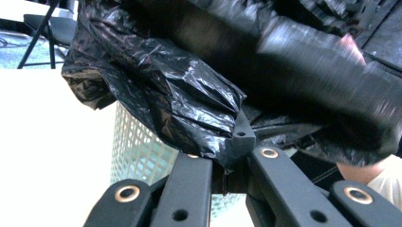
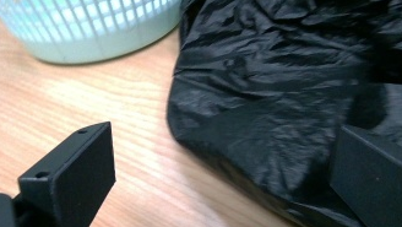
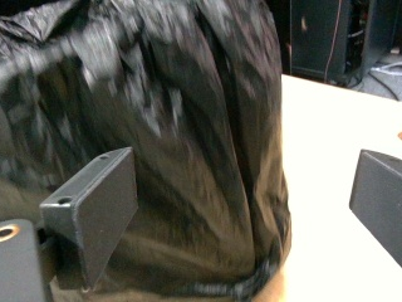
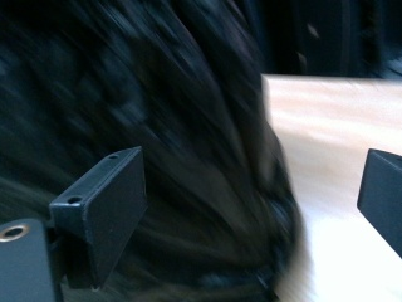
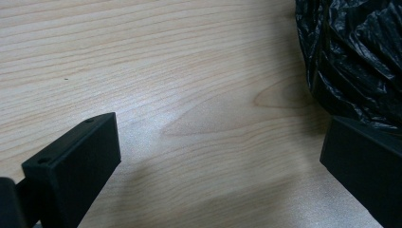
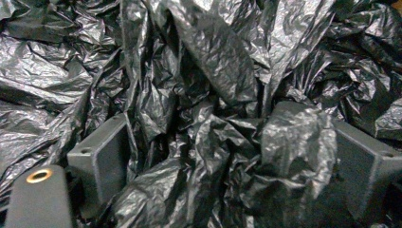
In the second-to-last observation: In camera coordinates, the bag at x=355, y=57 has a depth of 7.8 centimetres.
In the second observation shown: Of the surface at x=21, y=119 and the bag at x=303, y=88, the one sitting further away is the surface at x=21, y=119.
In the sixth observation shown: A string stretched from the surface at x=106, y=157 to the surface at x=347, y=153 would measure 8.9 centimetres.
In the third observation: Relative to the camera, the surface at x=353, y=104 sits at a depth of 49.0 centimetres.
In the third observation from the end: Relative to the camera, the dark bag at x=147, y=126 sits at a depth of 16.4 centimetres.
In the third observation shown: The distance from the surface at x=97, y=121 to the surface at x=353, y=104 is 48.4 centimetres.
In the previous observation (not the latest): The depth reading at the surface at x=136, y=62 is 13.9 centimetres.
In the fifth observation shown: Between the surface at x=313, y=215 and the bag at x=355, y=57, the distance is 7.6 centimetres.
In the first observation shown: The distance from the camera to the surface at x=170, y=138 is 8.6 centimetres.
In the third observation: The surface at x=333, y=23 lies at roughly 143.5 centimetres from the camera.
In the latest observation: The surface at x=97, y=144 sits 7.3 centimetres from the camera.
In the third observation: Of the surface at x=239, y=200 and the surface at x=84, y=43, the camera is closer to the surface at x=84, y=43.
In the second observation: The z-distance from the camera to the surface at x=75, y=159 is 6.9 centimetres.
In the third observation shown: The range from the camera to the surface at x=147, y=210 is 17.7 centimetres.
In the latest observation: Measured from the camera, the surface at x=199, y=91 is 8.8 centimetres away.
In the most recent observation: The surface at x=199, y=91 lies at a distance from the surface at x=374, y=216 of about 7.7 centimetres.
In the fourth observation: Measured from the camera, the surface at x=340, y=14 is 137.0 centimetres away.
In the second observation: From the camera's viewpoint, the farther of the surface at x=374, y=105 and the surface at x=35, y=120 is the surface at x=35, y=120.
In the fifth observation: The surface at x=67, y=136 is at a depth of 6.8 centimetres.
